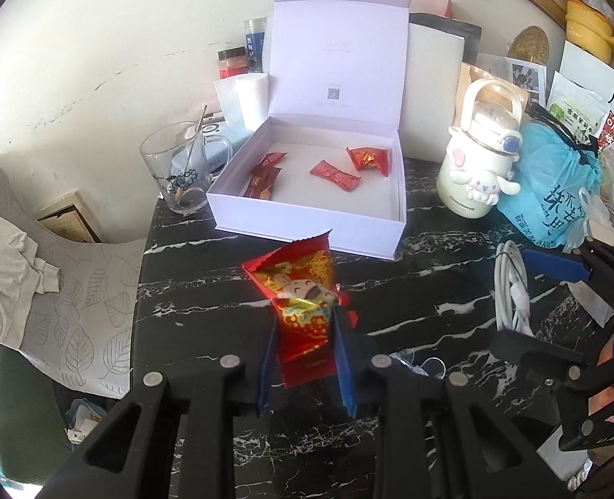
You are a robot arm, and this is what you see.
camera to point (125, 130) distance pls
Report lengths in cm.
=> 48.7 centimetres
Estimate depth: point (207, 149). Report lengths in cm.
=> 39.0 centimetres
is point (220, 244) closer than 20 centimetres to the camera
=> No
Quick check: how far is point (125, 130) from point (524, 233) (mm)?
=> 884 millimetres
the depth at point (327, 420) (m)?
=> 0.182 metres
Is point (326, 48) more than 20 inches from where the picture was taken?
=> No
